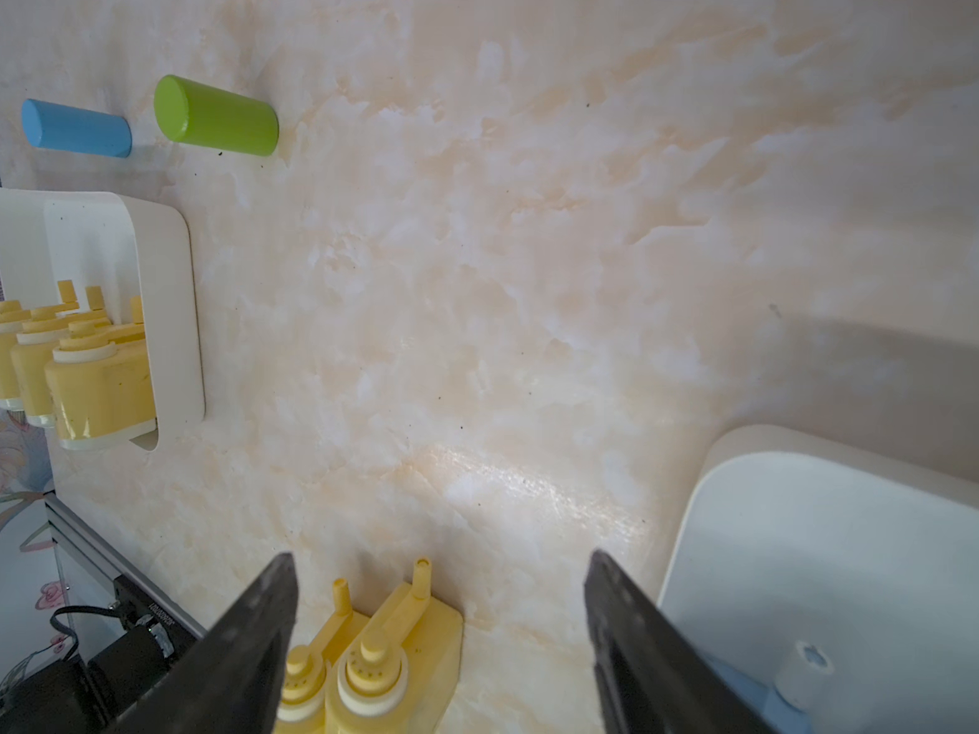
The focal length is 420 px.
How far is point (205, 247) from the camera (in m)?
0.313
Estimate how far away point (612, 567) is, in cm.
9.8
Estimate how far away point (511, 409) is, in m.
0.215
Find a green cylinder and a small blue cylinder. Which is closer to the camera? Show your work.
Green cylinder: pixel (207, 117), depth ≈ 21.8 cm
Small blue cylinder: pixel (62, 128), depth ≈ 29.5 cm
Comparison: 21.8 < 29.5
Closer to the camera: green cylinder
